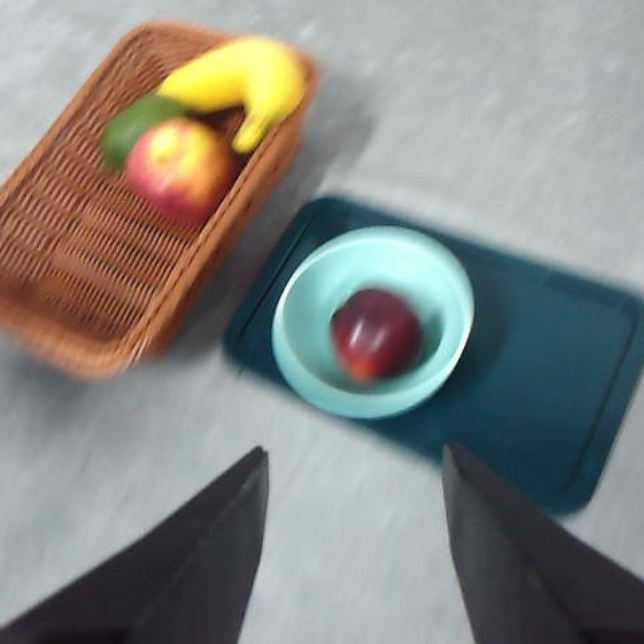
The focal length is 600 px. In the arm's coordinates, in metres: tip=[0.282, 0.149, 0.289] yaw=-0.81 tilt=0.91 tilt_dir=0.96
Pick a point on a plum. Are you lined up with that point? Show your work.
Plum: at (376, 334)
Going straight down, the gripper lands at: (462, 593)
Gap right in the picture ≈ -0.034 m
Gap up in the picture ≈ 0.135 m
Picture right, in the arm's axes = (cos(yaw), sin(yaw)) = (cos(-0.81), sin(-0.81)) = (0.689, -0.724)
Picture up, in the arm's axes = (-sin(yaw), cos(yaw)) = (0.724, 0.689)
Move = gap right × picture right + gap up × picture up = -0.034 × (0.689, -0.724) + 0.135 × (0.724, 0.689) = (0.074, 0.118) m
Goal = tip + move = (0.282, 0.149) + (0.074, 0.118) = (0.356, 0.267) m
Distance to move = √(0.074² + 0.118²) = 0.139 m
Lined up (within 0.02 m)? 0.139 ≥ 0.02, so no
